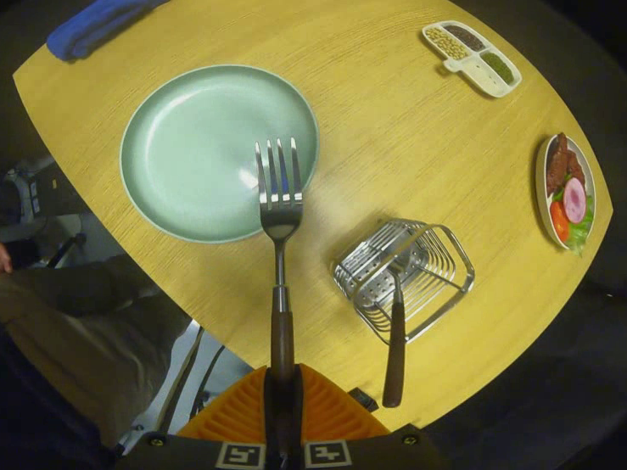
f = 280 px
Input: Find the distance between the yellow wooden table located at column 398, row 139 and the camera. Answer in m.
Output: 0.294
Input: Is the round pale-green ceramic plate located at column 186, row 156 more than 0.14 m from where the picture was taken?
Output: yes
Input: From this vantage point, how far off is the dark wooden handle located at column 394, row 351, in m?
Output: 0.185
